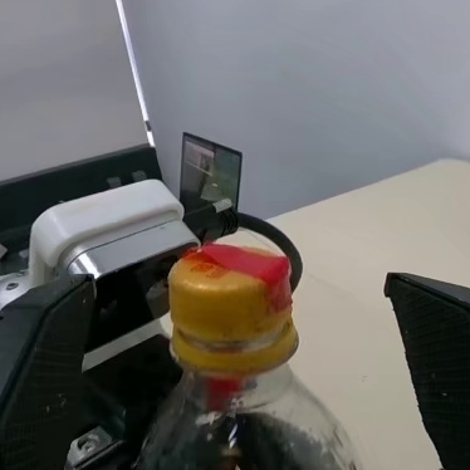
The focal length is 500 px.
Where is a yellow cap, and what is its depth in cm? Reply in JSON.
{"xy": [229, 292], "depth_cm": 9.3}
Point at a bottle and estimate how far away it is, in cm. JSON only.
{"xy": [220, 446], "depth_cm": 11.1}
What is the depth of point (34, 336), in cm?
7.3
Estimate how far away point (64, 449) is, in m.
0.082
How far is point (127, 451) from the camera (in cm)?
14.1
